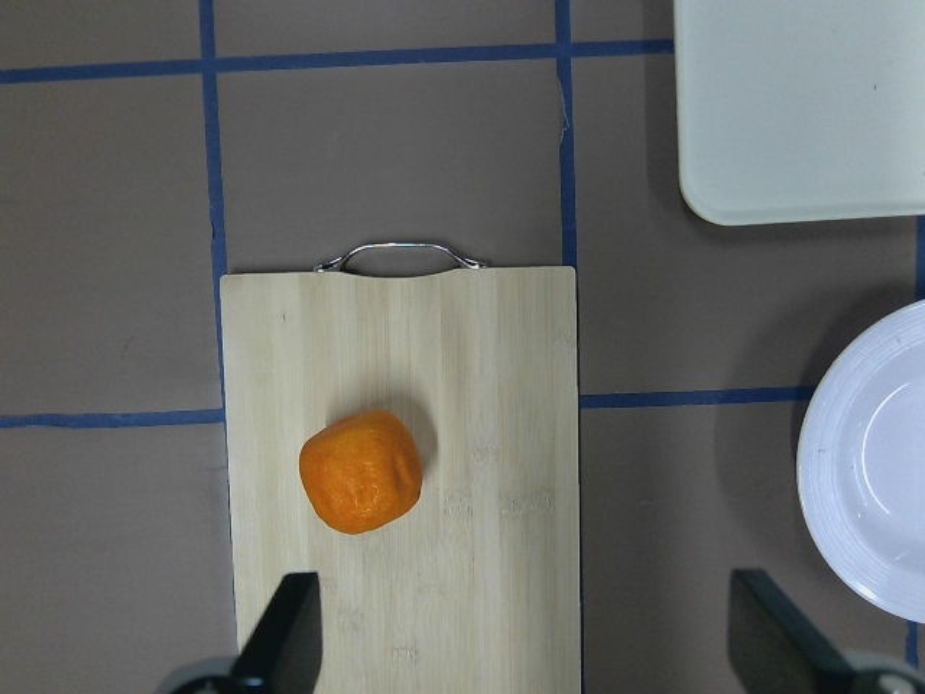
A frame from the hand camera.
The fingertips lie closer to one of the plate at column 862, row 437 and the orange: the orange.
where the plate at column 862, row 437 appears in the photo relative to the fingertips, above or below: Above.
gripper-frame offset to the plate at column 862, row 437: Right by 25.3 cm, then down by 3.2 cm, then forward by 28.5 cm.
